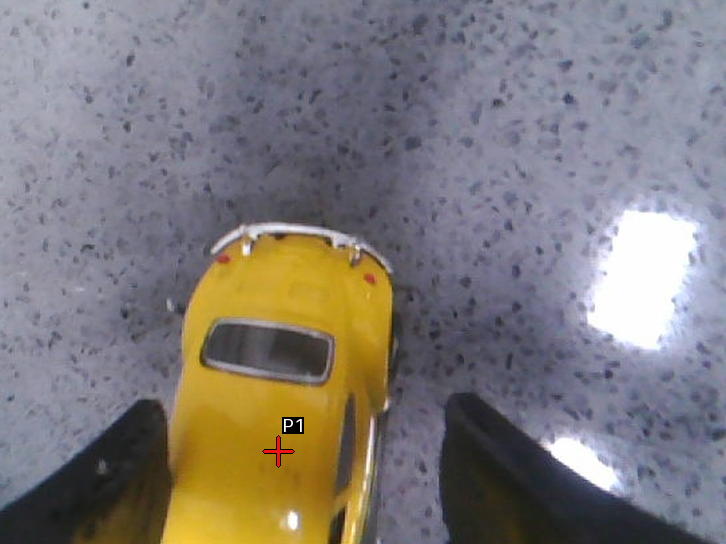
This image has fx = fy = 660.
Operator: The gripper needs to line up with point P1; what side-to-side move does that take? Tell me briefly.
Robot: Something like 3 mm to the left.
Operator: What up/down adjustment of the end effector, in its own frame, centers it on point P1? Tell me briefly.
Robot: I'd say 2 mm up.
